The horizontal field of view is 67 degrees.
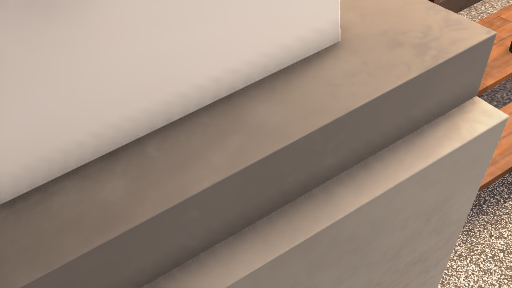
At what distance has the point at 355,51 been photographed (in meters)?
0.48

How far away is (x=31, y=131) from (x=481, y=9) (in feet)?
11.71

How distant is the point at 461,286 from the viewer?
1745 mm

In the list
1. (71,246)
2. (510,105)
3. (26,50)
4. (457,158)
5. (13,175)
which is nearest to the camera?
(26,50)

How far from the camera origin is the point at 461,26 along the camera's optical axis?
48.1 centimetres

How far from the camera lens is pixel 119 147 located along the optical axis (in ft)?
1.44

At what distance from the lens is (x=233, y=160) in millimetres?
396

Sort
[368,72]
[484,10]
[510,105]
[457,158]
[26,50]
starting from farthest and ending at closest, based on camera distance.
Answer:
[484,10] → [510,105] → [457,158] → [368,72] → [26,50]

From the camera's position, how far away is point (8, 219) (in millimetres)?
394

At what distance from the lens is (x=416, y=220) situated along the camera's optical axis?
56.7 centimetres

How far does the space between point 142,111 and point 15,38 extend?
13.6cm

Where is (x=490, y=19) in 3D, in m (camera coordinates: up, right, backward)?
(0.690, 1.301, -2.164)

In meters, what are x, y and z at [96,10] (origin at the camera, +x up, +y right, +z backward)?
(0.116, -0.139, -0.339)

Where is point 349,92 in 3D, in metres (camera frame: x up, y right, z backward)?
(0.057, 0.104, -0.435)

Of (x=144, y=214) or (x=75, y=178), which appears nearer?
(x=144, y=214)

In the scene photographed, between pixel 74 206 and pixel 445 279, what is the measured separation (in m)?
1.82

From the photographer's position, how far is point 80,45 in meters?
0.35

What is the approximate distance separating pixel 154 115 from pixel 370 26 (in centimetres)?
30.2

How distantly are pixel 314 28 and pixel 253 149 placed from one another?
0.17m

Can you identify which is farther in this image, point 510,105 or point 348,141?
point 510,105

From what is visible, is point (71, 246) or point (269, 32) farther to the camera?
point (269, 32)

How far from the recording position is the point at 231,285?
41.6 cm

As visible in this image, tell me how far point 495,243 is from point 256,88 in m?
1.87
